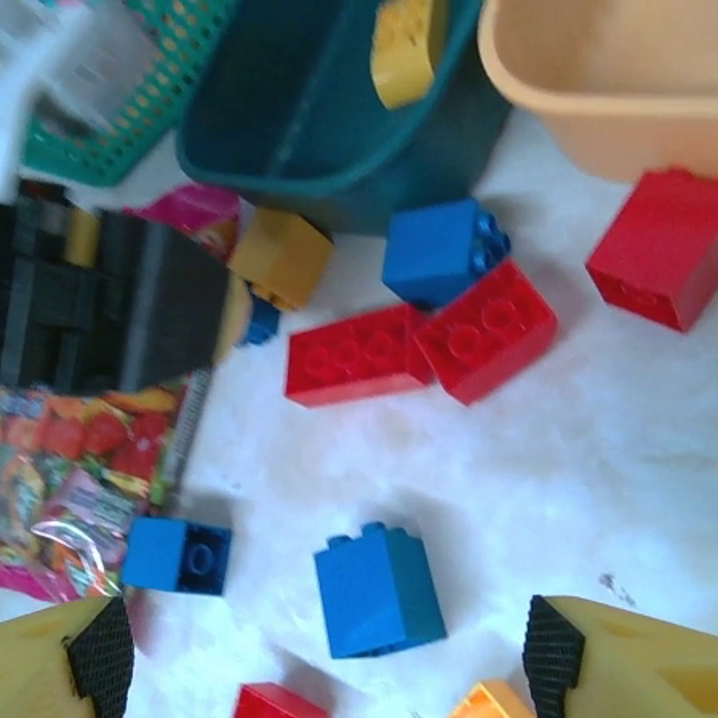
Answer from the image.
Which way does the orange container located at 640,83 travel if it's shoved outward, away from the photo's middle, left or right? right
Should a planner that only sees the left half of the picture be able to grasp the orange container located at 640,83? no
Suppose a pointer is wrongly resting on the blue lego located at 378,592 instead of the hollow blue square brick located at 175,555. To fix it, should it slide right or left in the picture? left
